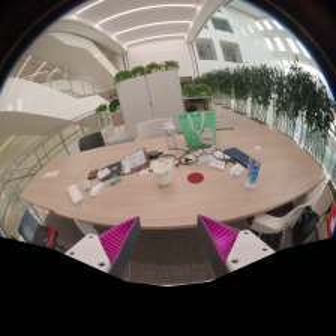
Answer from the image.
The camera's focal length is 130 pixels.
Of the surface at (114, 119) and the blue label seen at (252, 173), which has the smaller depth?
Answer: The blue label seen at (252, 173).
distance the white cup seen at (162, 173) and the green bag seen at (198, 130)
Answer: 0.494 metres.
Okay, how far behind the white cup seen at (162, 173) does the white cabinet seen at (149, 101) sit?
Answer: 2.250 metres.
